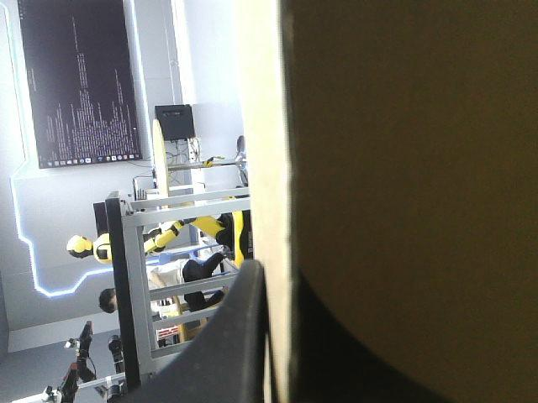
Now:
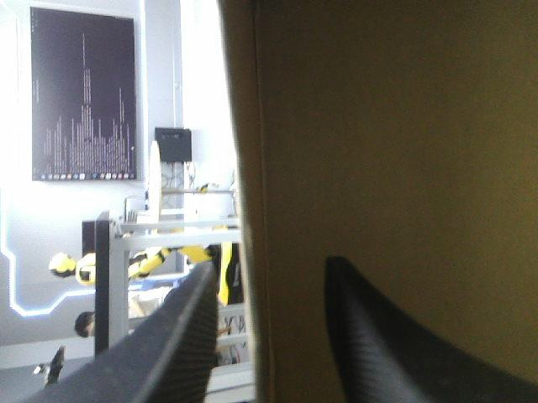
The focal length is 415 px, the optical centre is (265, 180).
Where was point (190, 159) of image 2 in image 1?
[193, 135]
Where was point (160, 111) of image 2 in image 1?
[158, 89]
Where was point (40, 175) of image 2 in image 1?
[47, 163]
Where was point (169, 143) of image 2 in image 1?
[170, 121]
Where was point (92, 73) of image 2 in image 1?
[86, 57]
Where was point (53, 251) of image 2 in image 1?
[69, 234]
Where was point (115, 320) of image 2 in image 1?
[136, 293]
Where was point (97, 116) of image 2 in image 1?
[95, 100]
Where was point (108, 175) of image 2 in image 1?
[114, 157]
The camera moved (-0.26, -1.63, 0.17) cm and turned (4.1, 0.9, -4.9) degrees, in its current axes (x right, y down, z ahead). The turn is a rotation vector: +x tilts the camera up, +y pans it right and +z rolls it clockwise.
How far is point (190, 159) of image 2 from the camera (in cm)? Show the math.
Same point in image 1: (193, 135)
Lens distortion: small
Without the rotation = (193, 135) rotated by (-4.1, -0.9, 4.9) degrees = (190, 159)
Disparity in x = 190 - 190 = 0 px, too small to triangulate
Depth by eye ≈ 569.4 cm
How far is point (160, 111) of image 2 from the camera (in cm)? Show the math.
Same point in image 1: (158, 89)
Lens distortion: small
Without the rotation = (158, 89) rotated by (-4.1, -0.9, 4.9) degrees = (159, 110)
Disparity in x = 159 - 160 = -1 px, too small to triangulate
Depth by eye ≈ 566.6 cm
